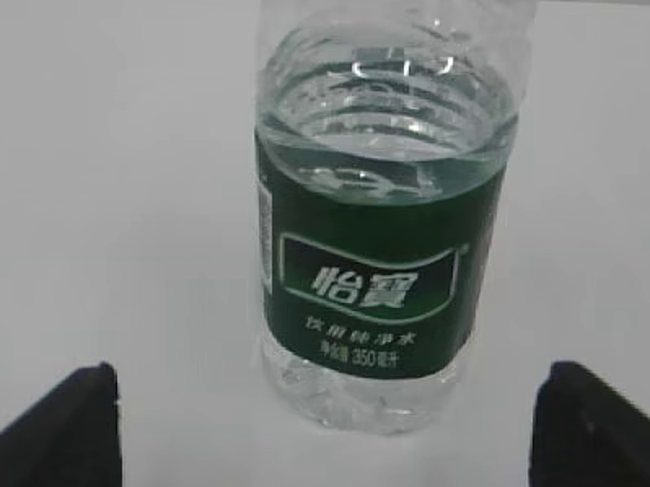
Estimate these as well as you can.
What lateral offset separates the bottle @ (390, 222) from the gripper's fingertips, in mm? Should be 16 mm right.
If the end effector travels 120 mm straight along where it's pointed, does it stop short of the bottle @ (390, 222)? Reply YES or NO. NO
